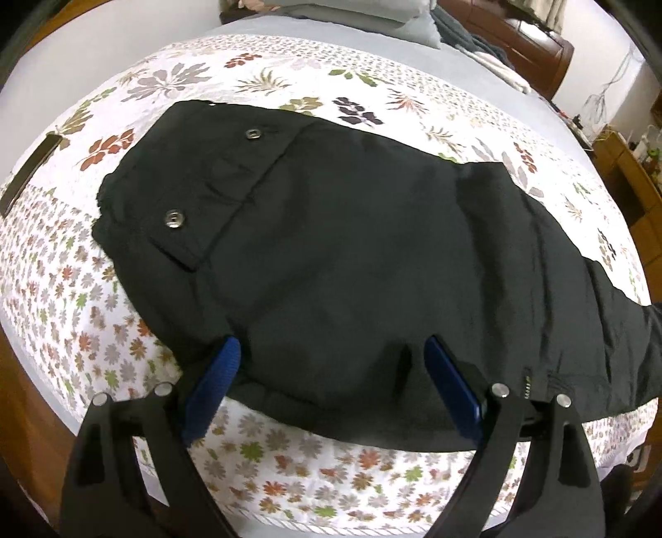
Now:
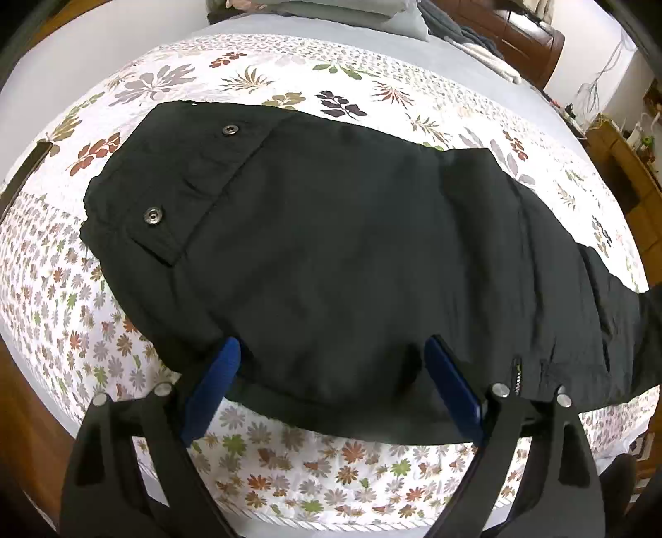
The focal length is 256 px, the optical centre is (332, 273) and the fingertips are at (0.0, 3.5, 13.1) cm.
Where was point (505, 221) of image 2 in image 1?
[518, 234]
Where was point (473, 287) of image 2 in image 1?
[489, 300]
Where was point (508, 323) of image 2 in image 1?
[520, 335]
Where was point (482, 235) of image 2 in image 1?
[497, 249]
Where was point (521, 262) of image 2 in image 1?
[532, 275]
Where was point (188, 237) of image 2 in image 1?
[211, 243]
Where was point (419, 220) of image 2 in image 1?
[439, 233]
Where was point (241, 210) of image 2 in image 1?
[265, 217]
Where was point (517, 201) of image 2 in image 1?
[529, 214]
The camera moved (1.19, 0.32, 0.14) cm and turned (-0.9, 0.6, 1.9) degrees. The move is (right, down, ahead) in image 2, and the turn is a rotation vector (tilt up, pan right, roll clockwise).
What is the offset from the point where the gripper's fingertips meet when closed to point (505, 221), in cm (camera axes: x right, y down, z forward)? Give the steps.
Same point in image 1: (518, 234)
Lens distortion: too large to triangulate
Estimated depth ≈ 16.9 cm
Right of the camera ≈ 14.0 cm
Down from the camera ≈ -4.2 cm
From the fingertips = (right, down, depth) - fingertips = (14.0, -4.2, 16.9) - (0.0, 3.5, 13.1) = (14.0, -7.7, 3.8) cm
Between the fingers? no
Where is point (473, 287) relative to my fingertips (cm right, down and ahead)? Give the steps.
Same point in image 1: (489, 300)
Lens distortion: too large to triangulate
Estimated depth ≈ 14.8 cm
Right of the camera ≈ 9.2 cm
Down from the camera ≈ 0.9 cm
From the fingertips = (right, down, depth) - fingertips = (9.2, 0.9, 14.8) - (0.0, 3.5, 13.1) = (9.2, -2.6, 1.7) cm
Between the fingers? no
